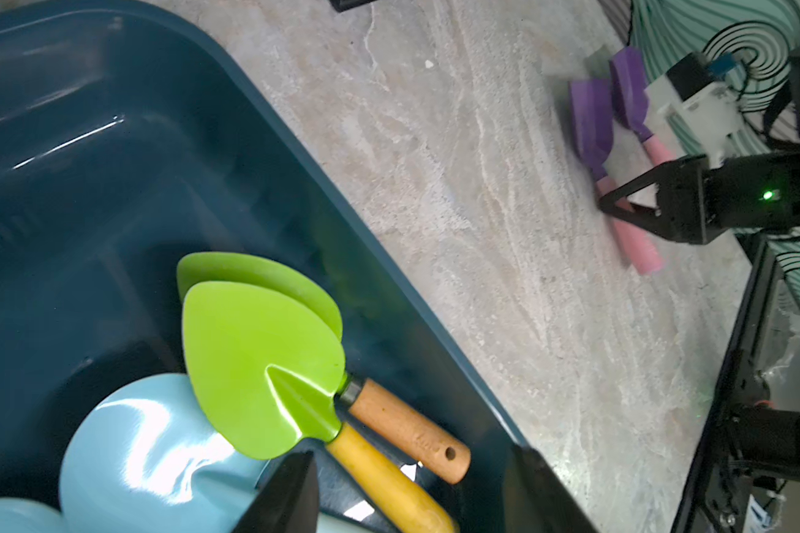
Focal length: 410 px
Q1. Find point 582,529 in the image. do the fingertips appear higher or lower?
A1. Higher.

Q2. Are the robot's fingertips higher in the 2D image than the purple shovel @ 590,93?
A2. No.

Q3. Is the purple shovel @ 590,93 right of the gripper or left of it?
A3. Right.

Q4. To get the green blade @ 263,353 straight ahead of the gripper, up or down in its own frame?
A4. Down.

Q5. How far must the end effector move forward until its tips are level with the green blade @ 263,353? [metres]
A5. Approx. 0.103 metres.

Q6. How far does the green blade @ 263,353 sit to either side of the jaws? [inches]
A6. 3.0 inches left.

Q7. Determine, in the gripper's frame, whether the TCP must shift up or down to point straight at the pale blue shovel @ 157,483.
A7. Down.

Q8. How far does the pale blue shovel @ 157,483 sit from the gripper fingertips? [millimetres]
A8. Approx. 163 millimetres.

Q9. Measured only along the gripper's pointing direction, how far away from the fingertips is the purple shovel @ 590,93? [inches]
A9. Approx. 14.9 inches.

